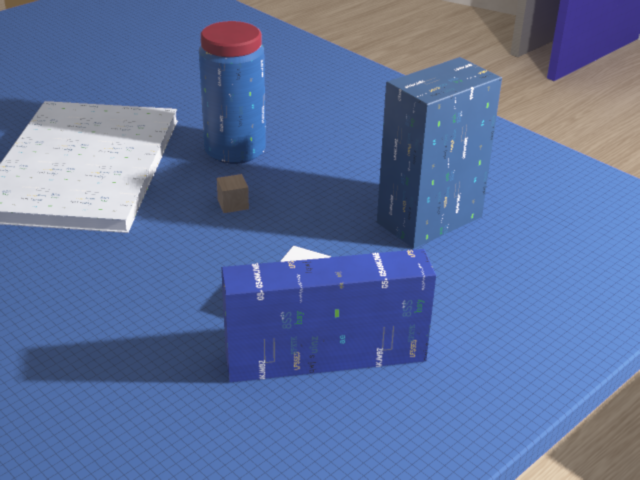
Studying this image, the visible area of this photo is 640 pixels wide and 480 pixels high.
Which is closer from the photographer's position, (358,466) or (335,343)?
(358,466)

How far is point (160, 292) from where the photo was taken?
0.874 meters

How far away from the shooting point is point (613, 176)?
1059 mm

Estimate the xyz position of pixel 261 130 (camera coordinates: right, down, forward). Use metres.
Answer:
(-0.066, -0.123, 1.055)

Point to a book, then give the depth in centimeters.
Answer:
(83, 166), 102.2 centimeters

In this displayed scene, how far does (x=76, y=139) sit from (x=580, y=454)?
4.371 feet

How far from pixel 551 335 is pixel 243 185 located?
1.141ft

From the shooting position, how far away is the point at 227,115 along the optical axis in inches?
40.24

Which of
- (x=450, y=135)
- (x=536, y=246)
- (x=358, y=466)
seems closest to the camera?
(x=358, y=466)

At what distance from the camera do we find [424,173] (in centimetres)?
88.9

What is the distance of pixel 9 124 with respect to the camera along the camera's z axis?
1129mm

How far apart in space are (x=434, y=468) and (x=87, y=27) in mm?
920

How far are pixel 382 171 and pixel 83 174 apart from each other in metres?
0.324

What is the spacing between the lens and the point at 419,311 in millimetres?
769

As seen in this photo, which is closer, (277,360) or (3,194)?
(277,360)

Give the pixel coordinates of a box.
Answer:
(327, 314)

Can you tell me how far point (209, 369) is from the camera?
79.1 cm

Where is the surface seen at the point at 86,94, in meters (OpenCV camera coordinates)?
(-0.296, -0.185, 1.196)

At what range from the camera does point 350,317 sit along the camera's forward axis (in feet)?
2.493
